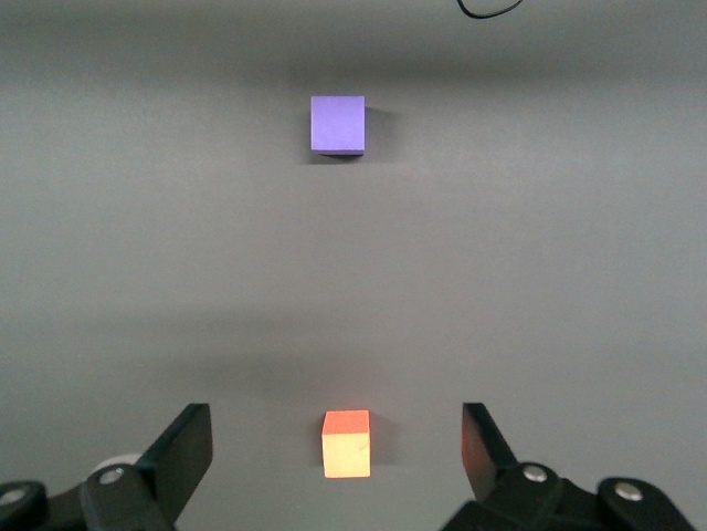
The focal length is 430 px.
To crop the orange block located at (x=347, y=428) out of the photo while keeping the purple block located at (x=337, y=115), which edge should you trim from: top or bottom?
bottom

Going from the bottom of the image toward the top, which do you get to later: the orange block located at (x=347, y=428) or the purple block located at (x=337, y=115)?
the purple block

